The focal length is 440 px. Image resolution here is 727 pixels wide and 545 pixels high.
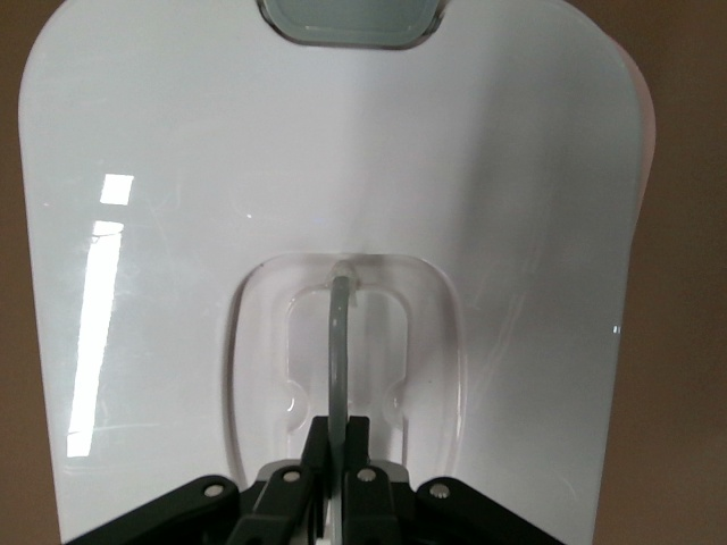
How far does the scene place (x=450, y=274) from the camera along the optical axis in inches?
7.89

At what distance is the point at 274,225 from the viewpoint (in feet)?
0.632

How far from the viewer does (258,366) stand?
204mm

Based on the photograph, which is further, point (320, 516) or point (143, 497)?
point (143, 497)

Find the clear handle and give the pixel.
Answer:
[339,342]

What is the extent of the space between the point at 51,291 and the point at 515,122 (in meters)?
0.221

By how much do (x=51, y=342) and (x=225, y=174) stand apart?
0.114 metres

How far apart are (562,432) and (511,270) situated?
3.48 inches

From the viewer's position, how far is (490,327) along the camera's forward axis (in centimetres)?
20.7

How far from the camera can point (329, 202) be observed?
0.191 meters

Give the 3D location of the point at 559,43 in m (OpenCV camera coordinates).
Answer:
(0.081, -0.098, 0.183)

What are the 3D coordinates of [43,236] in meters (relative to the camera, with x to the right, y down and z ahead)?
(-0.145, -0.018, 0.195)

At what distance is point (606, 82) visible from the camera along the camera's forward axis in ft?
0.619

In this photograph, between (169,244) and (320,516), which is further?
(169,244)

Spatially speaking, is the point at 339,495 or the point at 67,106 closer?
the point at 339,495

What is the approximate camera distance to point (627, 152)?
0.195m

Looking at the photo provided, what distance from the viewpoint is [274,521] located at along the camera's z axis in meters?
0.092

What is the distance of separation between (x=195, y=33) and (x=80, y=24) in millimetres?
49
